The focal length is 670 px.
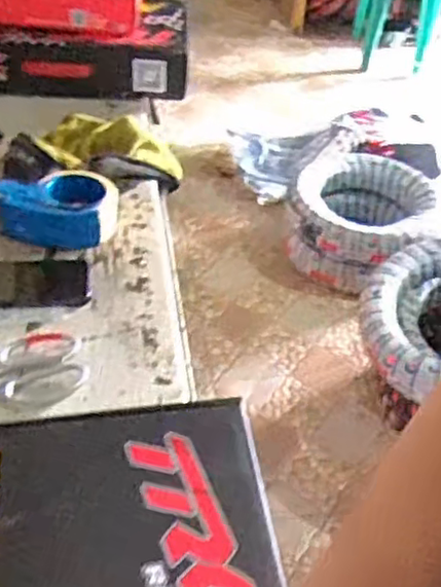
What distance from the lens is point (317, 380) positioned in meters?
1.809

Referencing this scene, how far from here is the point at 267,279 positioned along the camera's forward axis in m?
2.111

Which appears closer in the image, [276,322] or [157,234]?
[157,234]

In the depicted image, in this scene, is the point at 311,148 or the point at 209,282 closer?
the point at 209,282

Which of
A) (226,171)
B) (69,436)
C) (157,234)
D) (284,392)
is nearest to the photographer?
(69,436)

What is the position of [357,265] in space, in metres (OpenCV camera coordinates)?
(0.409, -0.083, 2.009)

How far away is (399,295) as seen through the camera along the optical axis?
61.53 inches

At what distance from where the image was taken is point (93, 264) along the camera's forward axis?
0.879 meters

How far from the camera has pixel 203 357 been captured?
5.984 feet

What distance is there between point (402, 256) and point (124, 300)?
0.936m

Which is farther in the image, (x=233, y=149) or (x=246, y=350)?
(x=233, y=149)

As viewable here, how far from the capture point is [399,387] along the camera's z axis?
4.560 ft

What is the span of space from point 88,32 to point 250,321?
3.209 feet

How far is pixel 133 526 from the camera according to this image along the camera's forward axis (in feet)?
1.512

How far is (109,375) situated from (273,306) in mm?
1310

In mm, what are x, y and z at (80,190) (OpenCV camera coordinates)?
(-189, -139, 925)

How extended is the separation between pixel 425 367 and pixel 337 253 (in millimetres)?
713

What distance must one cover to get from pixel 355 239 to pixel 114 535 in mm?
1630

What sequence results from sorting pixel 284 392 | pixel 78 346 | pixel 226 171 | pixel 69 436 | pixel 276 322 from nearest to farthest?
1. pixel 69 436
2. pixel 78 346
3. pixel 284 392
4. pixel 276 322
5. pixel 226 171

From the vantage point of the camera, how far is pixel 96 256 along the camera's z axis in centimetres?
89.0

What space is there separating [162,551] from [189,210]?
1995 mm

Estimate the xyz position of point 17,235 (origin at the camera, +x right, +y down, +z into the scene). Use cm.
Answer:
(-26.7, -7.6, 90.4)

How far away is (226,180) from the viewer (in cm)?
247.0
